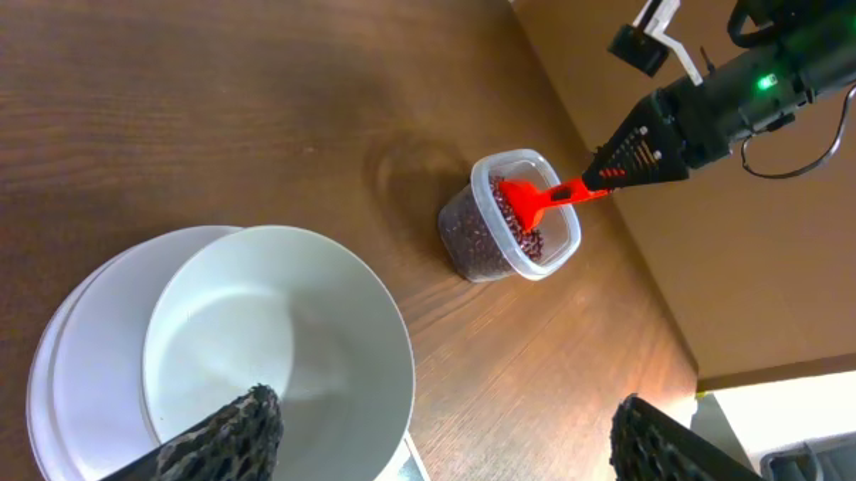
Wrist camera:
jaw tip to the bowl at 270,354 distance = 15.9cm
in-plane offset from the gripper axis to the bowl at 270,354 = left 9.0cm and down 7.0cm
